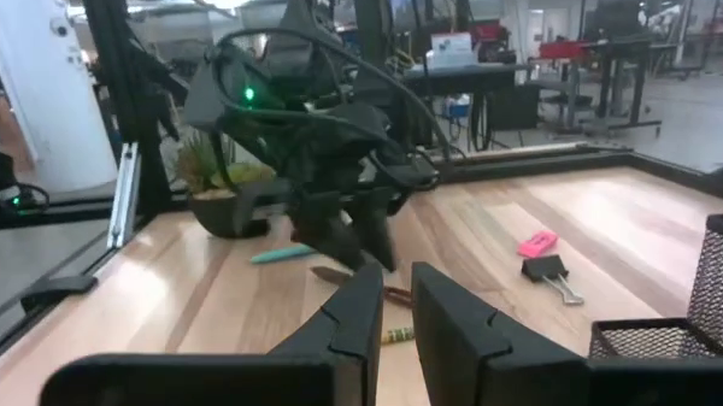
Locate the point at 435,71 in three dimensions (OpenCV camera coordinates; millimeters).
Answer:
(190, -337, 1009)

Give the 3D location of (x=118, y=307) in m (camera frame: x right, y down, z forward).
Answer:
(-0.218, 0.094, 0.347)

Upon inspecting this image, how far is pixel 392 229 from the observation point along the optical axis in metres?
0.461

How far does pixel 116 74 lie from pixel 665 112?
500.8 cm

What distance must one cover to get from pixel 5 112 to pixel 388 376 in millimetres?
4492

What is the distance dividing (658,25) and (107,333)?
5.358 m

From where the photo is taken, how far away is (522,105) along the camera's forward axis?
14.824 feet

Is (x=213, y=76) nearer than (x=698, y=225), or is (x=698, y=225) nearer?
(x=213, y=76)

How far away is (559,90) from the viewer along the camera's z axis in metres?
4.407

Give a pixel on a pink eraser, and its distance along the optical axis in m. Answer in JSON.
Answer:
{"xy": [536, 243], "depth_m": 0.389}

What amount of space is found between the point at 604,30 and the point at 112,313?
202.67 inches

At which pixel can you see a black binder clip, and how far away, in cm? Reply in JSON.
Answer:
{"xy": [548, 275], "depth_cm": 33.1}

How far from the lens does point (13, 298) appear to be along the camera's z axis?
378mm

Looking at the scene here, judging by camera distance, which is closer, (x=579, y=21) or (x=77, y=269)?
(x=77, y=269)

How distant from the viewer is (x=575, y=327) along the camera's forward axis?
0.274m

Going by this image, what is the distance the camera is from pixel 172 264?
42.1 centimetres

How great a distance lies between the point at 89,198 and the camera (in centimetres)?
61.6

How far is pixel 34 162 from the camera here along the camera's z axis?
137.57 inches

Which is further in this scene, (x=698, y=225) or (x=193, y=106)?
(x=698, y=225)
